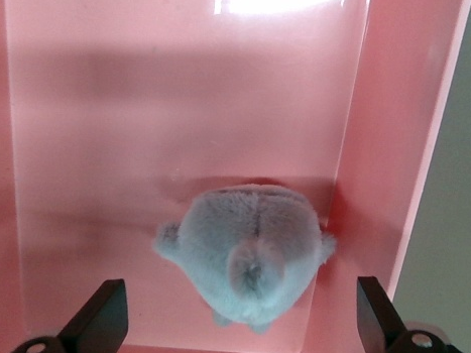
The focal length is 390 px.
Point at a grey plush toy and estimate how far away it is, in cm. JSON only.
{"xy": [250, 246], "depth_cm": 19.3}
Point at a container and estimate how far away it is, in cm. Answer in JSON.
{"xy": [147, 54], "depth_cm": 24.0}
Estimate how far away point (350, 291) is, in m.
0.23
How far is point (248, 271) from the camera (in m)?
0.19
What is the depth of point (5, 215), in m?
0.26
